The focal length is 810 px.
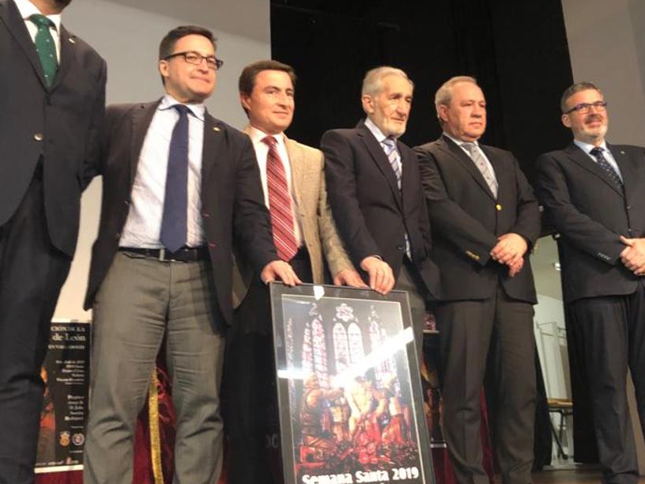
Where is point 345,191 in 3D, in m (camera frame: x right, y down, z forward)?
(0.08, -0.17, 2.75)

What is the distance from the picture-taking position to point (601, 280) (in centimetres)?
291

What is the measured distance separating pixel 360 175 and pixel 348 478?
1.11 metres

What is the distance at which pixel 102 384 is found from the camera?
2184 millimetres

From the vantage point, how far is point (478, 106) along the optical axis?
10.3 feet

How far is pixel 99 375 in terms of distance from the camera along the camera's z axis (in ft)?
7.19

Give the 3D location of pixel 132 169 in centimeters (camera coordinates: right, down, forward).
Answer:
(-56, -21, 238)

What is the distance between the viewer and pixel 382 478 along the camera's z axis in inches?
88.6

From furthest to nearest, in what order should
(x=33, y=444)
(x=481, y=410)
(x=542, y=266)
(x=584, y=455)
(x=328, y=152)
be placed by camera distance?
1. (x=542, y=266)
2. (x=584, y=455)
3. (x=481, y=410)
4. (x=328, y=152)
5. (x=33, y=444)

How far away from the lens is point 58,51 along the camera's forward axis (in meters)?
2.24

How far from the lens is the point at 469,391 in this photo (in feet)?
9.15

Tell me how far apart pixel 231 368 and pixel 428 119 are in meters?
6.17

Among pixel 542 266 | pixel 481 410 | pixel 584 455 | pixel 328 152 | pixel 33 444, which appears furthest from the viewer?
pixel 542 266

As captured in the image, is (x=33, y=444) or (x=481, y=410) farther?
(x=481, y=410)

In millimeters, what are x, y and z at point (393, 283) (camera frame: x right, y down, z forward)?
(226, 132, 2566)

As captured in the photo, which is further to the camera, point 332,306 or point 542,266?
point 542,266

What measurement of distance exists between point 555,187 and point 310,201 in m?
1.00

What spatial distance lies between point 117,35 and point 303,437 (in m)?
3.82

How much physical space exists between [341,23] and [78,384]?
6821 mm

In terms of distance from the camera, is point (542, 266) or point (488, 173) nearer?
point (488, 173)

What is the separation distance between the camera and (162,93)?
17.4ft

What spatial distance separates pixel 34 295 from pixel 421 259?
1.33 metres

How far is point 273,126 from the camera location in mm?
2848
